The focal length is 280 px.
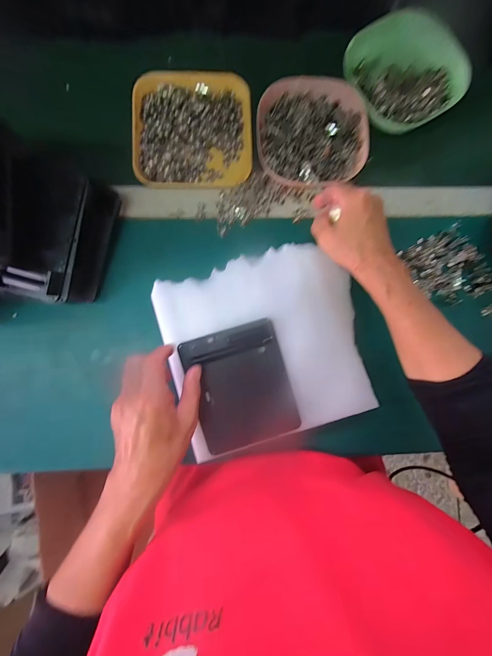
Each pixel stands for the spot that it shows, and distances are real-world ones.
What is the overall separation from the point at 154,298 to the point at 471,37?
1.745 ft

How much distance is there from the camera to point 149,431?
24.0 centimetres

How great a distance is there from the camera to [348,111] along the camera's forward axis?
14.11 inches

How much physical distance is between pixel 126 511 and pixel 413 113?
55.4 centimetres

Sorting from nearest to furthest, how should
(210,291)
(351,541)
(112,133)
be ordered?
(351,541) → (210,291) → (112,133)

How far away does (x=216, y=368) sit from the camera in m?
0.399

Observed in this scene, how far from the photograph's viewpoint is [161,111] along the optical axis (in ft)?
1.179

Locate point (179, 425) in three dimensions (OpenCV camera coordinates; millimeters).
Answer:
(-61, 89, 259)

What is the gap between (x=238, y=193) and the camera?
35.2 centimetres

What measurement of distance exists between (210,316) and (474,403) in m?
0.274

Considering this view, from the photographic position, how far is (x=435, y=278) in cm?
36.0

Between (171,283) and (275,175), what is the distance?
0.187 metres

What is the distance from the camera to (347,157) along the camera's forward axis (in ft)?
1.187

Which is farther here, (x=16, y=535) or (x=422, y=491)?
(x=16, y=535)

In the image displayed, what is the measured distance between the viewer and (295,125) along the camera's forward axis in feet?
1.148

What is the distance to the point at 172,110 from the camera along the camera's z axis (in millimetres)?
361

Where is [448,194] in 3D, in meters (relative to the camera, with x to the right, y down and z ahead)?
(0.265, -0.175, 0.370)

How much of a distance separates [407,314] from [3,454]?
0.488m

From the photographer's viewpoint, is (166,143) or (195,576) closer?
(195,576)

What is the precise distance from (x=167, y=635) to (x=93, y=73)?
2.234ft

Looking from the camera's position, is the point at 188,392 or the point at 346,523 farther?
the point at 188,392

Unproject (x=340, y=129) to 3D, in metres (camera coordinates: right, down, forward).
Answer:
(0.119, -0.251, 0.357)

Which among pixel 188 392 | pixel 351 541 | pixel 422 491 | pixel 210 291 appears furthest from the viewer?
pixel 422 491
